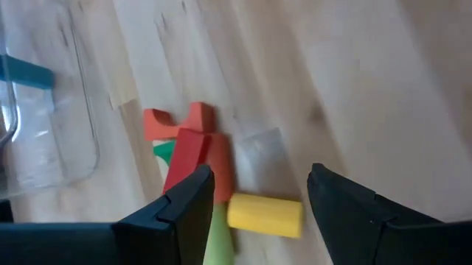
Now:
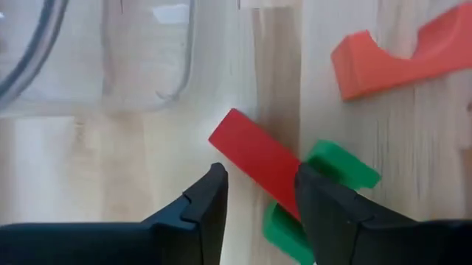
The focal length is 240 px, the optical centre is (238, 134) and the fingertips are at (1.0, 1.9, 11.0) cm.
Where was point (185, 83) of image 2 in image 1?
[99, 158]
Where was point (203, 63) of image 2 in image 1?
[104, 144]
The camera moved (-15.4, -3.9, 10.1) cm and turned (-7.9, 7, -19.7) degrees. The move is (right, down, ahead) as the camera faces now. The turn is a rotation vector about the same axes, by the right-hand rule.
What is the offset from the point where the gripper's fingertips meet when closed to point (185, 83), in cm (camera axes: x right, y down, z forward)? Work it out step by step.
In image 1: (99, 158)
Lens distortion: small
Without the rotation = (99, 158) rotated by (7.9, -7, 19.7) degrees = (61, 68)
Disparity in x = 61 - 185 = -124 px
Pixels from centre = 61 - 238 = -177 px
Depth = (focal length * move right - pixels from centre * move ahead) / disparity = (240 * (-15.4) - (-177) * 10.1) / (-124) = (-3696 - (-1787.7)) / (-124) = -1908.3 / (-124) = 15.4 cm
Right of the camera = (x - centre x) * depth / focal length = (185 - 238) * 15.4 / 240 = -3.4 cm
Down from the camera = (y - centre y) * depth / focal length = (83 - 134) * 15.4 / 240 = -3.3 cm
From the fingertips = (right, down, depth) - fingertips = (-3.4, -3.3, 15.4) - (1.0, 1.9, 11.0) = (-4.4, -5.2, 4.4) cm
Between the fingers? no
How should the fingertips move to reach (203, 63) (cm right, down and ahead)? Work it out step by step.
In image 1: (104, 144)
Lens distortion: small
Without the rotation = (104, 144) rotated by (7.9, -7, 19.7) degrees = (71, 55)
Disparity in x = 71 - 203 = -132 px
Pixels from centre = 71 - 238 = -167 px
Depth = (focal length * move right - pixels from centre * move ahead) / disparity = (240 * (-15.4) - (-167) * 10.1) / (-132) = (-3696 - (-1686.7)) / (-132) = -2009.3 / (-132) = 15.2 cm
Right of the camera = (x - centre x) * depth / focal length = (203 - 238) * 15.2 / 240 = -2.2 cm
Down from the camera = (y - centre y) * depth / focal length = (63 - 134) * 15.2 / 240 = -4.5 cm
From the fingertips = (right, down, depth) - fingertips = (-2.2, -4.5, 15.2) - (1.0, 1.9, 11.0) = (-3.2, -6.4, 4.2) cm
Between the fingers? no
